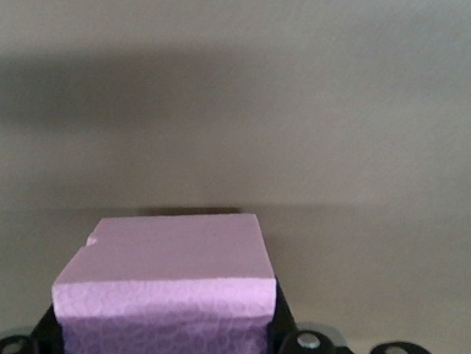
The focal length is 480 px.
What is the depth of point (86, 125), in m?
0.19
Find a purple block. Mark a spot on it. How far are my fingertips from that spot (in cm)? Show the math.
Where the fingertips would meet: pixel (174, 294), depth ~ 16.4 cm
Purple block: pixel (166, 302), depth ~ 11.8 cm
Forward = object depth - fingertip depth = 11.8 - 16.4 = -4.6 cm
Right of the fingertips ~ 0.1 cm
Down from the fingertips ~ -1.4 cm
Total distance = sqrt(forward**2 + right**2 + down**2) = sqrt((-4.6)**2 + 0.1**2 + (-1.4)**2) = 4.8 cm
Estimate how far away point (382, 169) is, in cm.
17.8
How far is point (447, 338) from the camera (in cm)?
19.2
